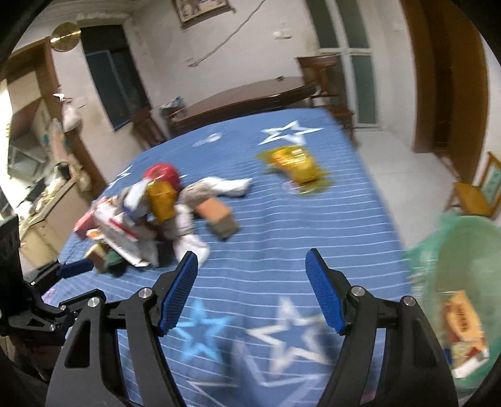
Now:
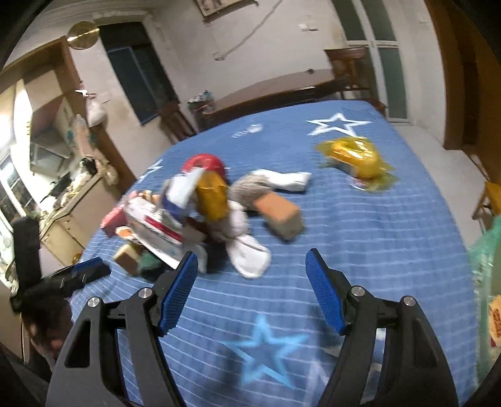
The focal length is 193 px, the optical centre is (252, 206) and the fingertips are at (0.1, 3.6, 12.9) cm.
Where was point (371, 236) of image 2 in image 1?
[297, 234]
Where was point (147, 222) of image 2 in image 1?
[111, 224]
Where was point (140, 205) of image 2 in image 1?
[106, 209]
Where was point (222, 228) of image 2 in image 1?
[171, 228]
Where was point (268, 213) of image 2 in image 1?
[208, 215]
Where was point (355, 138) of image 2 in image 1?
[296, 146]
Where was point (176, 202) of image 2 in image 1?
[130, 206]
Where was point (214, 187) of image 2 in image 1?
[162, 193]
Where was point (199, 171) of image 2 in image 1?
[146, 181]
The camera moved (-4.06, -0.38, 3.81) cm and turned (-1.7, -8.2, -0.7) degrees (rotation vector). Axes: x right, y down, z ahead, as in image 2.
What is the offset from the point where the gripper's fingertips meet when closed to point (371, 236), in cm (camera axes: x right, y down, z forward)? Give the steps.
Same point in image 1: (297, 234)
Lens distortion: too large to triangulate
Depth ≈ 16.9 cm
Right of the camera ≈ 12.1 cm
Down from the camera ≈ 3.0 cm
Offset = (right, down, depth) − fingertips = (12.1, 3.0, 16.9) − (0.1, 3.6, 12.9) = (12.0, -0.6, 4.0) cm
Between the fingers? no
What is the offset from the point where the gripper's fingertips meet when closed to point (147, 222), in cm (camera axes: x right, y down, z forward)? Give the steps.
Same point in image 1: (111, 224)
Lens distortion: too large to triangulate
Depth ≈ 20.6 cm
Right of the camera ≈ -12.7 cm
Down from the camera ≈ 1.9 cm
Offset = (right, down, depth) − fingertips = (-12.7, 1.9, 20.6) − (0.1, 3.6, 12.9) = (-12.8, -1.7, 7.7) cm
Between the fingers? no
